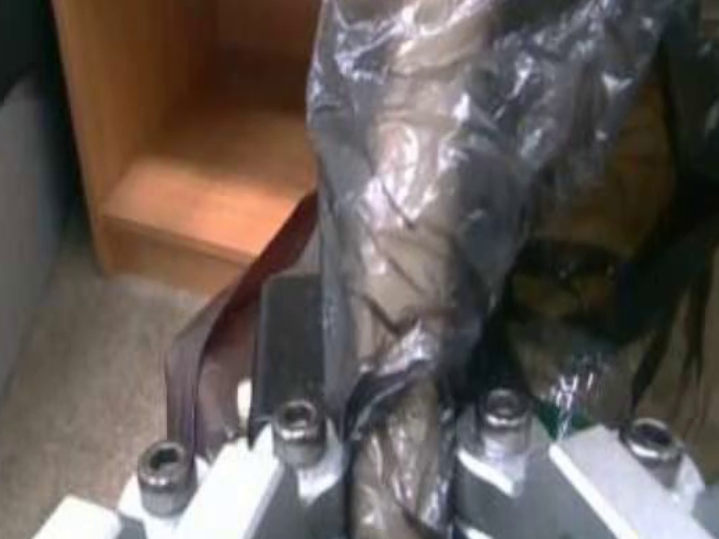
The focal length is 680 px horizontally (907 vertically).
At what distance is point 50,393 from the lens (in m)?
0.589

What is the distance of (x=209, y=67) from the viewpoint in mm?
833

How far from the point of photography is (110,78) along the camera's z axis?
64.1 centimetres

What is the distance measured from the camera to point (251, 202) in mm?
692

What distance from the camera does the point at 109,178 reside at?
0.672 meters

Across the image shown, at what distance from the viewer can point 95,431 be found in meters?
0.572

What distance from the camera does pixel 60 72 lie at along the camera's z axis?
0.603m

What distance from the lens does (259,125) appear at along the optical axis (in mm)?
771

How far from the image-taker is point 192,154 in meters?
0.730
